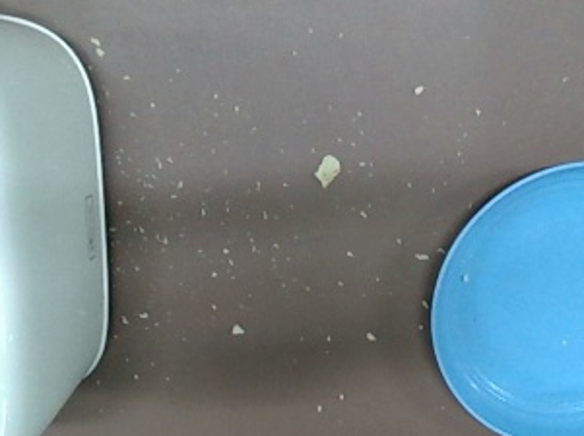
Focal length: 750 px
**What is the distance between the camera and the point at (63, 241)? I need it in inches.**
15.7 in

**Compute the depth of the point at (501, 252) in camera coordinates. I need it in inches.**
19.1 in

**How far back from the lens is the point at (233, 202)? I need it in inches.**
19.2 in

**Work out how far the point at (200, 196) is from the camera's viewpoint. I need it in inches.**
19.1 in

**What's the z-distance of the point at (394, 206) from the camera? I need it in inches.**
19.1 in

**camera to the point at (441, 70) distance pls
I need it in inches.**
18.4 in

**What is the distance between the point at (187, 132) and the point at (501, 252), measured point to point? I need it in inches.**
8.5 in

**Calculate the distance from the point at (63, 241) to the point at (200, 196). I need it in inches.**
4.3 in

